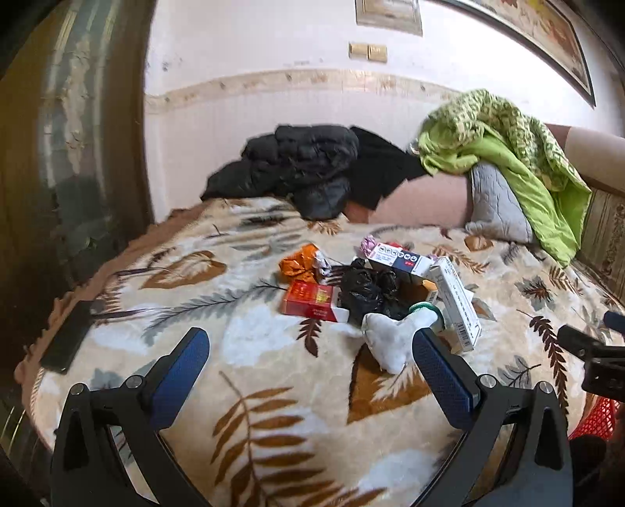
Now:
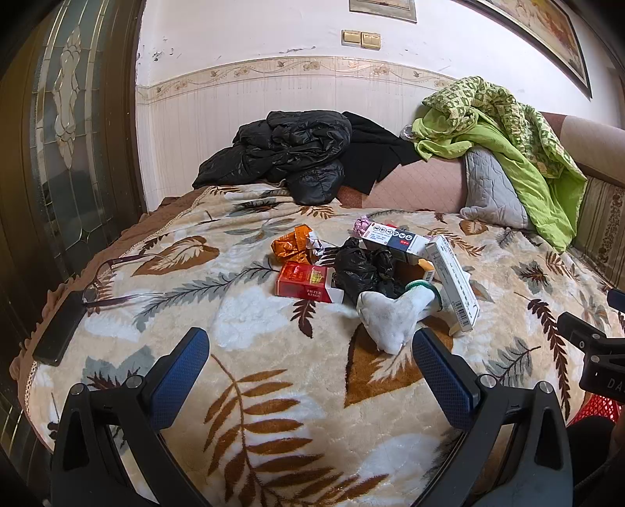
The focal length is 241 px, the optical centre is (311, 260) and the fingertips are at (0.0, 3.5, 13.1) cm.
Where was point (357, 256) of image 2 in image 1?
[362, 277]
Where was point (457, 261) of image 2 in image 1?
[460, 282]
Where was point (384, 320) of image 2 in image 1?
[387, 342]
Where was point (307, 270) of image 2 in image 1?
[313, 289]
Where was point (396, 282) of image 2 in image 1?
[400, 303]
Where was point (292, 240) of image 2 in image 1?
[299, 259]
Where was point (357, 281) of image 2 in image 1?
[362, 302]
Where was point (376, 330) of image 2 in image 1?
[379, 351]
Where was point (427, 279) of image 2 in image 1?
[430, 300]
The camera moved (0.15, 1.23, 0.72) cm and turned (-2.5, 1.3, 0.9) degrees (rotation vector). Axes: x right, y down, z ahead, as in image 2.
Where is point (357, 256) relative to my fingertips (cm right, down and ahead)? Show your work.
Match in image 1: (362, 277)
Lens distortion: small
With the camera's turn undone = (362, 277) rotated by (2.5, -1.3, -0.9) degrees = (356, 266)
Parallax in y = 266 − 256 = 10 px
Pixels from centre = 266 − 260 = 6 px
Depth = (focal length × move down − pixels from centre × move ahead) ÷ parallax = (241 × 1.23 − 6 × 0.72) ÷ 10 = (296.43 − 4.32) ÷ 10 = 292.11 ÷ 10 = 29.2 cm
Right of the camera = (x − centre x) × depth ÷ focal length = (357 − 311) × 29.2 ÷ 241 = 5.6 cm
Down from the camera = (y − centre y) × depth ÷ focal length = (256 − 260) × 29.2 ÷ 241 = -0.5 cm
Offset = (right, down, depth) − fingertips = (5.6, -0.5, 29.2) − (0.0, 3.5, 13.1) = (5.6, -4.0, 16.1) cm
Would the fingertips close on that exact spot? no
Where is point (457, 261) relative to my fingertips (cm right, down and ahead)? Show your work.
Match in image 1: (460, 282)
Lens distortion: too large to triangulate
Depth ≈ 25.4 cm
Right of the camera ≈ 17.7 cm
Down from the camera ≈ 0.2 cm
Offset = (right, down, depth) − fingertips = (17.7, 0.2, 25.4) − (0.0, 3.5, 13.1) = (17.7, -3.3, 12.3) cm
Would the fingertips close on that exact spot? no
